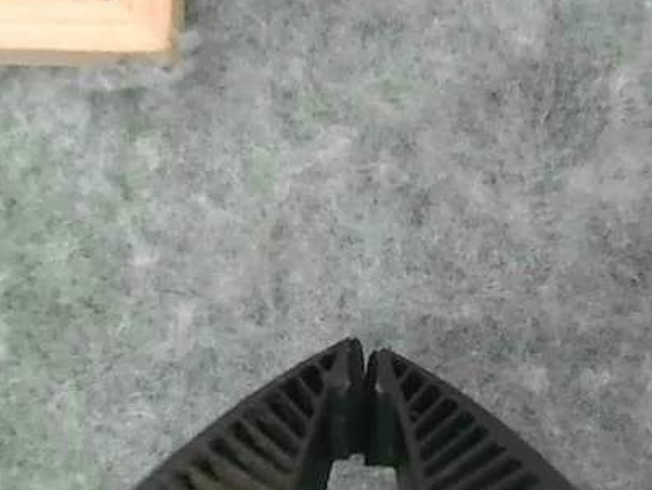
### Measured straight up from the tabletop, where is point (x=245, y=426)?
1.2 inches

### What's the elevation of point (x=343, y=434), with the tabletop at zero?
0.8 inches

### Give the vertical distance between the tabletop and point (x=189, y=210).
0.0 inches

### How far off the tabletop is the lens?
5.3 inches

